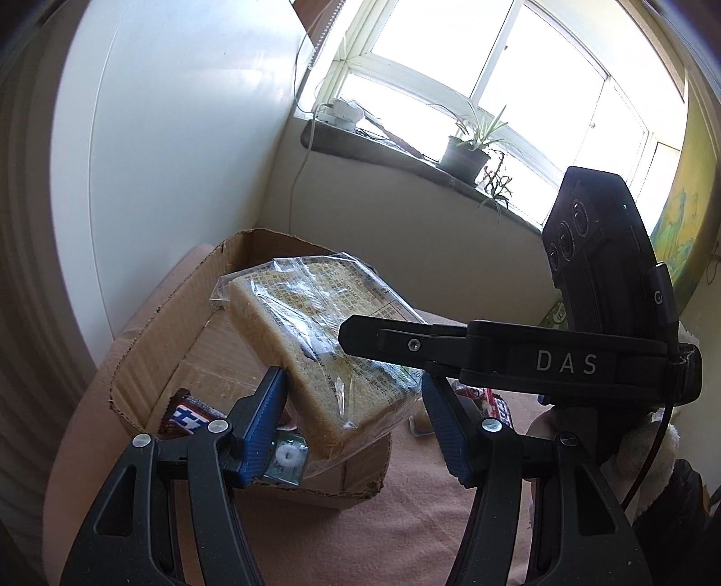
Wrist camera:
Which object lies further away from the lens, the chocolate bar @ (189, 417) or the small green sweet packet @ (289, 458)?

I'd go with the small green sweet packet.

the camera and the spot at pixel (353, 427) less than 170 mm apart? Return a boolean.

true

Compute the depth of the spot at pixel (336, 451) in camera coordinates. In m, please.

It's about 0.101 m away.

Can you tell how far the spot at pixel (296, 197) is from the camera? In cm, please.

The camera is 69.9 cm from the spot at pixel (296, 197).

